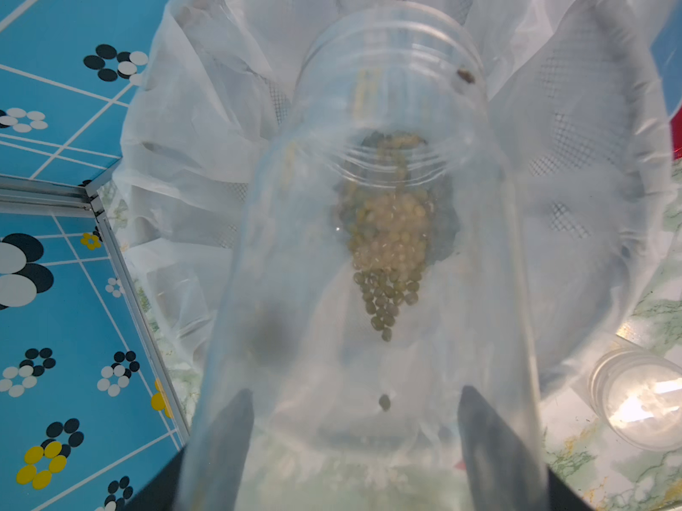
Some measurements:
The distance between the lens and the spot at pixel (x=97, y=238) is 20.1 inches.
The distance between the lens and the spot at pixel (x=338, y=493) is 4.3 inches.
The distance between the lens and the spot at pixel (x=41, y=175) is 18.1 inches.
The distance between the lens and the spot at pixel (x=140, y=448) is 18.8 inches.
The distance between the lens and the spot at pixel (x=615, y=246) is 4.4 inches.
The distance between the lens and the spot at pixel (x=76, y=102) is 15.9 inches.
